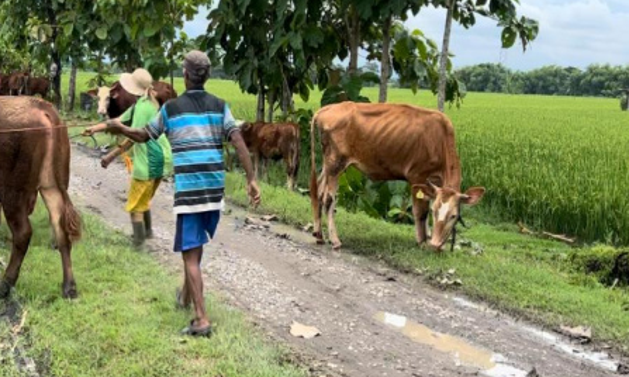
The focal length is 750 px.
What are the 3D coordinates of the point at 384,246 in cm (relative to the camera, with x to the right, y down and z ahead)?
(76, 63, 825)

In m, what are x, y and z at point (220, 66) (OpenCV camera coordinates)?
(-1.82, -2.36, 14.32)

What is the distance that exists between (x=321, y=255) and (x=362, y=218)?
6.61ft

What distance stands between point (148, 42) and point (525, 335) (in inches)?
494

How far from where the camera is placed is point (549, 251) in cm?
890

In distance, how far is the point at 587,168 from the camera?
492 inches

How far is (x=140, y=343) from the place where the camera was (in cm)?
474

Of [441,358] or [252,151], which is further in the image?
[252,151]

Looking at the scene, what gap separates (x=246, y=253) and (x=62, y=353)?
3254mm

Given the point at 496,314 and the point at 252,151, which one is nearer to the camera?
the point at 496,314

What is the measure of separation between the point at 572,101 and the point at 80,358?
47.7 meters

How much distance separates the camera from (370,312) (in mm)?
6086

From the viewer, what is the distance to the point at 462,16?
11283 millimetres

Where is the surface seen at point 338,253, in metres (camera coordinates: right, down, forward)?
(0.25, 0.69, 8.01)

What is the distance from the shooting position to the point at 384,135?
8231 millimetres

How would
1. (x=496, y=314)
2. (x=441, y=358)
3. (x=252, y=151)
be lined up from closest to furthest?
1. (x=441, y=358)
2. (x=496, y=314)
3. (x=252, y=151)

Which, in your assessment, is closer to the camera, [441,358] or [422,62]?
[441,358]

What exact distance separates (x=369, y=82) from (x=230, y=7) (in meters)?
2.93

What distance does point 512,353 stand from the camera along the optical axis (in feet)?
17.7

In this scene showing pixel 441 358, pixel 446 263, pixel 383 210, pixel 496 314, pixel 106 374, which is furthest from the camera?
pixel 383 210

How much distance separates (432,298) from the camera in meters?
6.59

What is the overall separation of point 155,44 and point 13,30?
11469 mm

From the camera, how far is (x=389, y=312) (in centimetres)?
613
